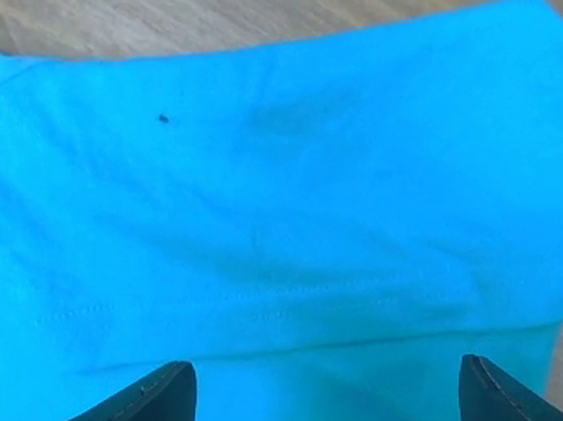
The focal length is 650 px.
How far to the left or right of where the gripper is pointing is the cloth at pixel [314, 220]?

Left 0.4 cm.

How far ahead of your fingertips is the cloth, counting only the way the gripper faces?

5.6 cm.

